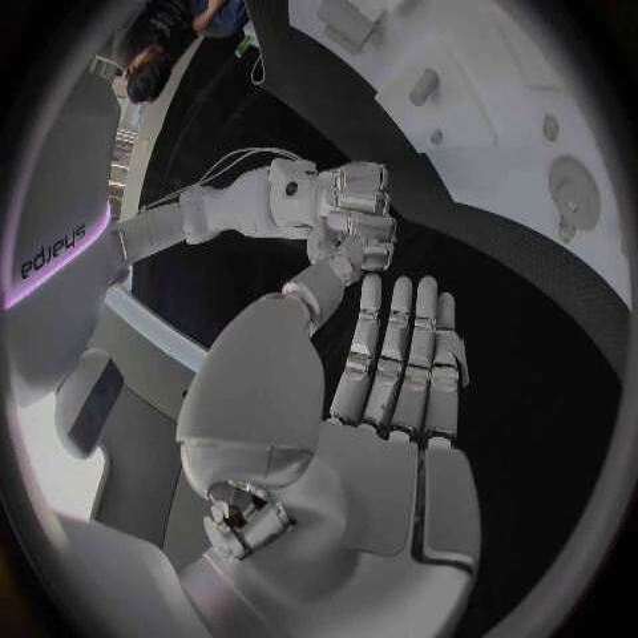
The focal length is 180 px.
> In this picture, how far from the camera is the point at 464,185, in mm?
Depth: 225 mm.
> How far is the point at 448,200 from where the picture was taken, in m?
0.334 m from the camera.
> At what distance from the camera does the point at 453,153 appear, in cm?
Depth: 18.4 cm.
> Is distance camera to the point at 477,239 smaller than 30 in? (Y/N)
Y
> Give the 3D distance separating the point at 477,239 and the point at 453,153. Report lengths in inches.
approx 10.5 in
